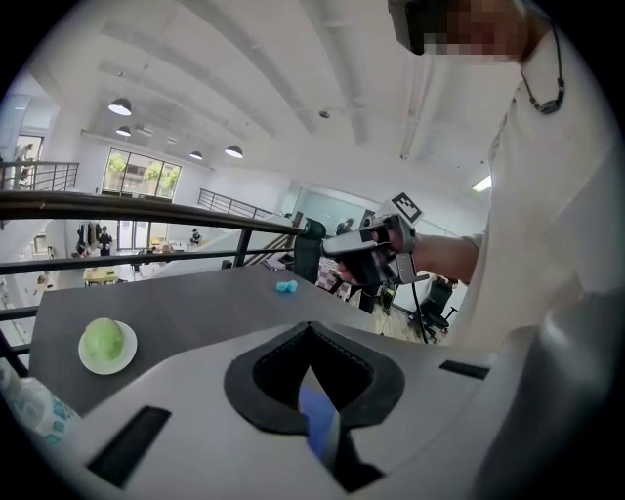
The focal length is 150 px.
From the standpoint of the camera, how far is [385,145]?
2.580 m

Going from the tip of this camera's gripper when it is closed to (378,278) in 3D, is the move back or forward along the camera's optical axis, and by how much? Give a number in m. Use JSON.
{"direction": "forward", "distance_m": 0.135}

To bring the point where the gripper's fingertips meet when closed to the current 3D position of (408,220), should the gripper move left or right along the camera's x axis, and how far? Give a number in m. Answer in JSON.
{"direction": "right", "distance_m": 0.157}

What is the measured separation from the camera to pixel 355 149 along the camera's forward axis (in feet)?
9.707

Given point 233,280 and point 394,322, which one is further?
point 394,322

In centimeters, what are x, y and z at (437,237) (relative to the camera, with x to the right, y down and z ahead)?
(24.6, -2.3, 23.1)

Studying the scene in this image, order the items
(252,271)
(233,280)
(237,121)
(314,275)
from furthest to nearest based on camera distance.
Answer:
(237,121) > (314,275) > (252,271) > (233,280)

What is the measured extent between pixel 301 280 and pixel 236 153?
367.8 cm

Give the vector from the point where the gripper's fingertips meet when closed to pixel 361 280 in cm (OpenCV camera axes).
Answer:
(8.6, 0.2, 14.1)

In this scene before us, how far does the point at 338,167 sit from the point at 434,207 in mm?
2298

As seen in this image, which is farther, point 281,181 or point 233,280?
point 281,181

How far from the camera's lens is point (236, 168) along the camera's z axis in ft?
14.143

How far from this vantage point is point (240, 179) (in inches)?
167.88

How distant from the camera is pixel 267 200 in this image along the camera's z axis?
4.085m

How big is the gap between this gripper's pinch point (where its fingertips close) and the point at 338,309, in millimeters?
671

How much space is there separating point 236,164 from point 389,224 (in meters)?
5.655

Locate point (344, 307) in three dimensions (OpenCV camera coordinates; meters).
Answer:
(0.190, 0.311, 0.754)

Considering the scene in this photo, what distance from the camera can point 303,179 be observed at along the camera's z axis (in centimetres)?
356.8

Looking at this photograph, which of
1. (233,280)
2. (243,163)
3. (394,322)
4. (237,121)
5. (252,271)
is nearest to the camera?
(233,280)

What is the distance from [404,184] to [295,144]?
294.4 cm

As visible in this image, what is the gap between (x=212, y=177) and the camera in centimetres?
467.8

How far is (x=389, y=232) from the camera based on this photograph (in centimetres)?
22.5

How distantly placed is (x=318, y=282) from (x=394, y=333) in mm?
1775

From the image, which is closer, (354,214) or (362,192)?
(362,192)

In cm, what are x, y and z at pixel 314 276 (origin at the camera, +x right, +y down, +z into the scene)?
(5.0, 23.5, 125.6)

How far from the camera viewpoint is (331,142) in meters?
3.142

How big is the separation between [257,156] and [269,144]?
0.536 m
